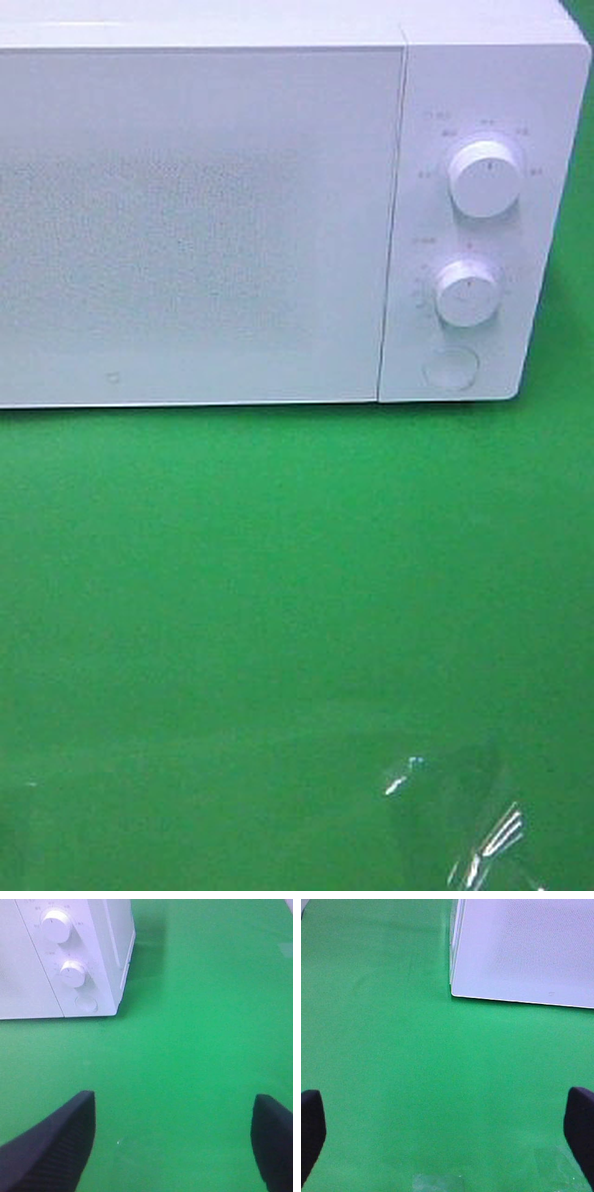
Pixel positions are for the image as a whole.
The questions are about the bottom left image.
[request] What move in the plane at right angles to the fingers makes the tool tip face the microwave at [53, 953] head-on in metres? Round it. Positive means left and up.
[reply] (+0.17, +0.02)
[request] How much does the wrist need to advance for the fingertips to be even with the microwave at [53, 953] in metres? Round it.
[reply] 0.35
